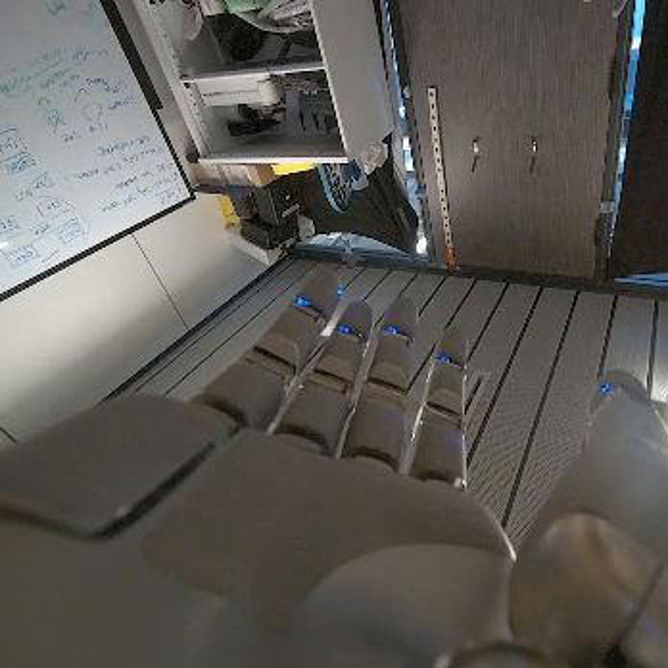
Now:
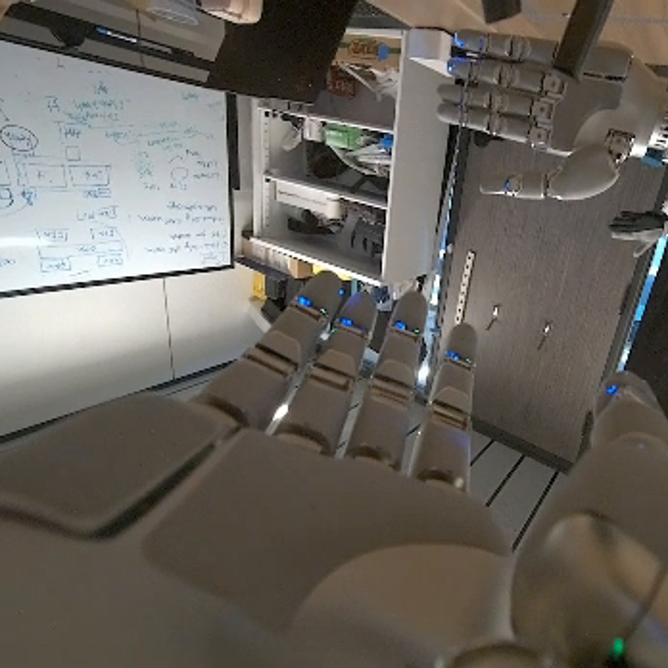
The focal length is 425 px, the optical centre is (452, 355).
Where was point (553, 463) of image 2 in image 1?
[572, 284]
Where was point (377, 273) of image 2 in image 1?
[340, 149]
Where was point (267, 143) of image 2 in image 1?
[168, 38]
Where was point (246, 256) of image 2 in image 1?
[202, 182]
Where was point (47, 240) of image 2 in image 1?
[0, 234]
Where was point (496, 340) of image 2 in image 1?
[484, 181]
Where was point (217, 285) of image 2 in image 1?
[187, 221]
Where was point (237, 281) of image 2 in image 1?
[204, 210]
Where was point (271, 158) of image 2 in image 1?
[180, 56]
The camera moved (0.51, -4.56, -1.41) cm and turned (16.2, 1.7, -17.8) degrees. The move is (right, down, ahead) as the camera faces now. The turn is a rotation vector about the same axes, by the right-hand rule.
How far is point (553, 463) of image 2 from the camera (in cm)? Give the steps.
In image 1: (572, 284)
Lens distortion: small, but non-square pixels can throw off triangulation
Depth ≈ 229.0 cm
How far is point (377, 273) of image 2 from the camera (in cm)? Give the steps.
In image 1: (340, 149)
Lens distortion: small, but non-square pixels can throw off triangulation
Depth ≈ 204.4 cm
